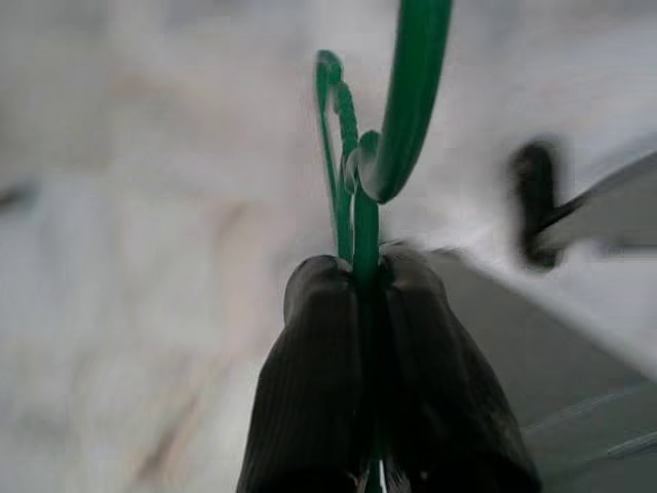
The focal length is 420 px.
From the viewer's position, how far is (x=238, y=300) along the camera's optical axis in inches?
26.28

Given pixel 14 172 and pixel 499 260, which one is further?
pixel 14 172

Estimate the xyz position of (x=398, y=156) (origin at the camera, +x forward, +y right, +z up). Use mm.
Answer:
(63, 10, 13)

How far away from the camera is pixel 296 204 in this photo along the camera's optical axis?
0.624 m

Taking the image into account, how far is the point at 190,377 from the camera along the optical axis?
0.716 meters

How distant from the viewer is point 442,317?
0.068 meters

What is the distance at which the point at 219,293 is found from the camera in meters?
0.669

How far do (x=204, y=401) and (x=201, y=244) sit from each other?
0.279m

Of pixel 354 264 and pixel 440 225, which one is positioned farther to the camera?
pixel 440 225

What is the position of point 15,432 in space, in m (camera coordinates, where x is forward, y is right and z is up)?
(0.820, -0.626, -0.373)

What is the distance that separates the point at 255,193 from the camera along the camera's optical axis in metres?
0.629

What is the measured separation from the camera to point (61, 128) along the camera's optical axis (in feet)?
2.717

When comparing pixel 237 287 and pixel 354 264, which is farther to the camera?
pixel 237 287

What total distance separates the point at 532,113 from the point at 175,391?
726 mm

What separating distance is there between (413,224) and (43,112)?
0.776 meters

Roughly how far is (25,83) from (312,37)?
66.0 centimetres

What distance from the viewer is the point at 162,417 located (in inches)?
29.55
